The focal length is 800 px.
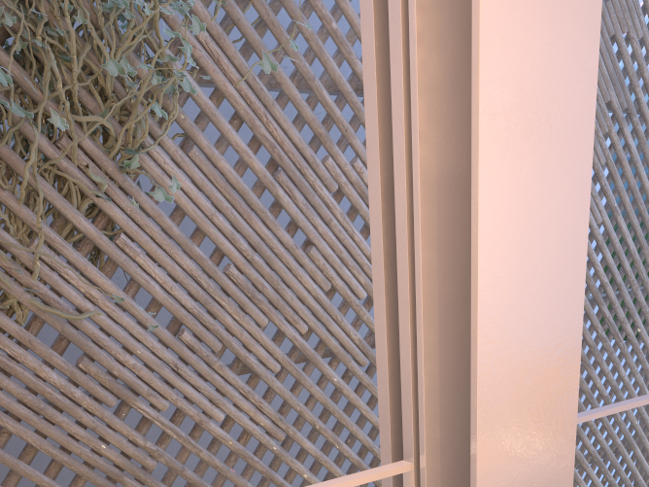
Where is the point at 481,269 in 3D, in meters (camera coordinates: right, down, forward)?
(0.14, 0.02, 0.76)

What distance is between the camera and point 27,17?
2133 millimetres

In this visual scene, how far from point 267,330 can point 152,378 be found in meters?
1.81

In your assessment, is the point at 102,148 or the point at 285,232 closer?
the point at 102,148

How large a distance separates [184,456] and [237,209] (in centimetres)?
71

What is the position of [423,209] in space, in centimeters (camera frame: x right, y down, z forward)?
(9, -3, 83)

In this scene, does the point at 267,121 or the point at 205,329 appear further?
the point at 267,121

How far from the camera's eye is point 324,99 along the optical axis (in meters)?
2.71

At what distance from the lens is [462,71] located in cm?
85

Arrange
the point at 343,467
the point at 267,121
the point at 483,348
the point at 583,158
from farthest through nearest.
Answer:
1. the point at 343,467
2. the point at 267,121
3. the point at 583,158
4. the point at 483,348

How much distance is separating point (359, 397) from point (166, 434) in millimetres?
766

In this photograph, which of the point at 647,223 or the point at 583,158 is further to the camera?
the point at 647,223

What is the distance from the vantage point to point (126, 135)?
229 centimetres

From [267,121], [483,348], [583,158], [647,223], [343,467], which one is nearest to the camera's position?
[483,348]

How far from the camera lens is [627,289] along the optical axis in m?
3.97

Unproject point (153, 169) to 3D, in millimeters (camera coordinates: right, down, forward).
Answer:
(-434, -166, 2331)

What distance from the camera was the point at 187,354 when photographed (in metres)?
2.36

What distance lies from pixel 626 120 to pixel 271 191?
6.56 feet

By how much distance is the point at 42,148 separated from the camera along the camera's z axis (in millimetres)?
2153

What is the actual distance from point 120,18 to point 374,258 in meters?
1.68

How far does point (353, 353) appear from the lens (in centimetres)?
277

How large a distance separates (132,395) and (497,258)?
167cm

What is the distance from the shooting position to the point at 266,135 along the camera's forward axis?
256 centimetres
